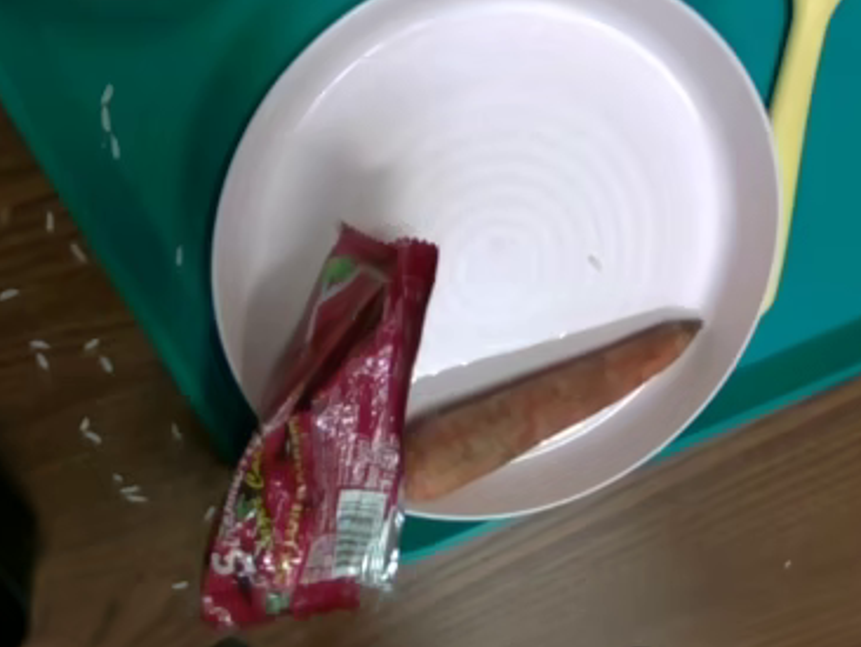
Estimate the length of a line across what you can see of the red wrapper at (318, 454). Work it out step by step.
True size ≈ 12.7 cm
Opposite edges: (294, 613), (353, 229)
Size in the image = √((353 − 294)² + (613 − 229)²) = 389 px
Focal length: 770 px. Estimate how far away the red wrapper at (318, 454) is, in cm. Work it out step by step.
Depth = focal length × true size ÷ size in the image = 770 × 12.7 ÷ 389 = 25.1 cm
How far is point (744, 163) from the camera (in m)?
0.257
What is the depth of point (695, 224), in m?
0.266
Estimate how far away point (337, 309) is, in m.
0.230
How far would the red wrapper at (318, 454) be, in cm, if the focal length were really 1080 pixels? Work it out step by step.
Depth = focal length × true size ÷ size in the image = 1080 × 12.7 ÷ 389 = 35.3 cm
